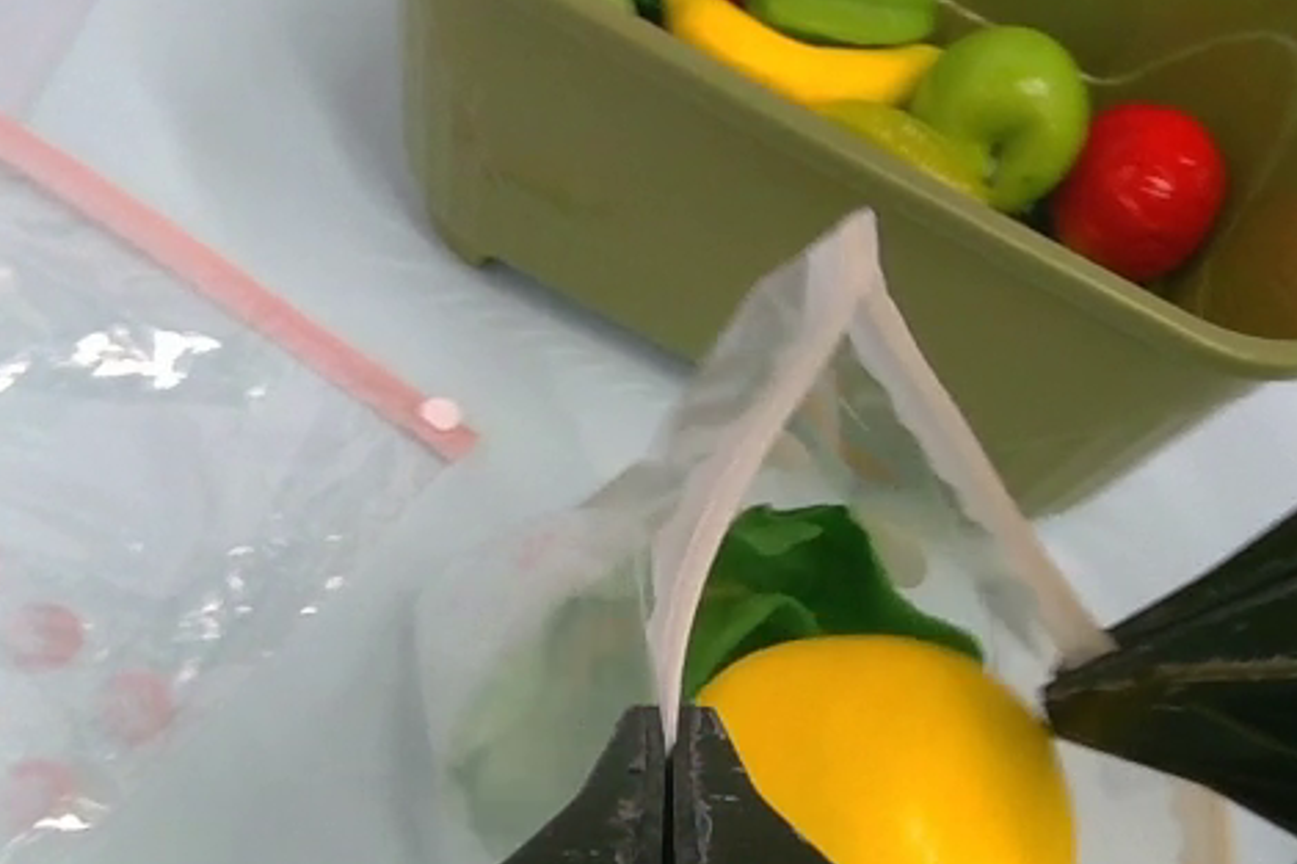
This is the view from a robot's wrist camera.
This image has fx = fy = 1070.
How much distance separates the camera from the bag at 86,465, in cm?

40.1 centimetres, roughly.

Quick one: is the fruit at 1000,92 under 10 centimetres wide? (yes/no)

yes

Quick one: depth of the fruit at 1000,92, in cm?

The camera is 48.3 centimetres from the fruit at 1000,92.

